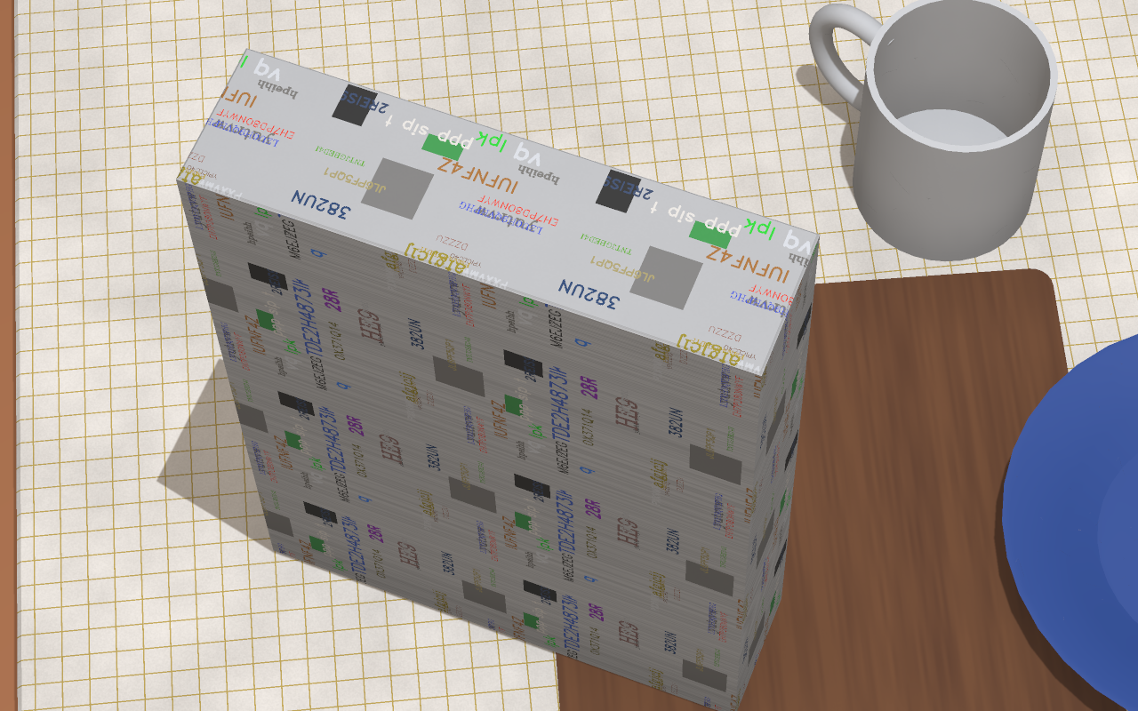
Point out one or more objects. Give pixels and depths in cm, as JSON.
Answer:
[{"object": "mug", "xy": [949, 99], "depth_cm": 124.9}]

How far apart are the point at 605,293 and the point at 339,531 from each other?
261 mm

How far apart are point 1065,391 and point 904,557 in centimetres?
9.3

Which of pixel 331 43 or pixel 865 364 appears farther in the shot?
pixel 331 43

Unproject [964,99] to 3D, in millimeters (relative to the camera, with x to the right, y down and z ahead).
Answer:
(168, -109, 1246)

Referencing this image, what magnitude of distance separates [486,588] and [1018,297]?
0.868 ft

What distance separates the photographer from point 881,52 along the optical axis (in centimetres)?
118.8

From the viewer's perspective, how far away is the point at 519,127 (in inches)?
49.62

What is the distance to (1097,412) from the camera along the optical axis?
1172 mm

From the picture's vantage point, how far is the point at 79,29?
128.9cm

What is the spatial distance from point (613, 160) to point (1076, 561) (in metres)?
0.265

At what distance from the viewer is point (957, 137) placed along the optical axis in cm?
124.9

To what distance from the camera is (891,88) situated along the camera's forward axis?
1.226m

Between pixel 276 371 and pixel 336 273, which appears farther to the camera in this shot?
pixel 276 371

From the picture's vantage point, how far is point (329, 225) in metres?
0.909

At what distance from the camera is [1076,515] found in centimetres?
115.7

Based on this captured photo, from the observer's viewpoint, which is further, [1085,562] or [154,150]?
[154,150]

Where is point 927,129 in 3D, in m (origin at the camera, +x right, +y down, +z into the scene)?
(0.153, -0.096, 1.251)
